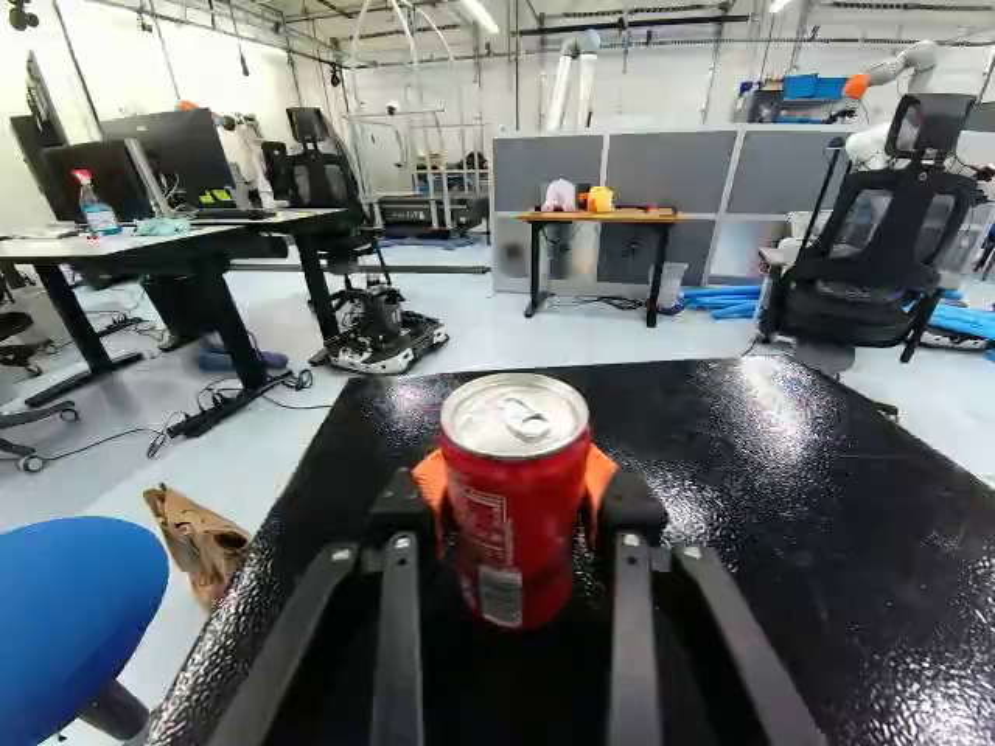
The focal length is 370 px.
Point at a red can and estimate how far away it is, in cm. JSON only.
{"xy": [516, 434], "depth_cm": 12.7}
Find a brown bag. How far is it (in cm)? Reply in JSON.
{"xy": [205, 543], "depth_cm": 79.0}
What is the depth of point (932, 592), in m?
0.177
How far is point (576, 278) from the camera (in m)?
3.074
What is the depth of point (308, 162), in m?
2.011
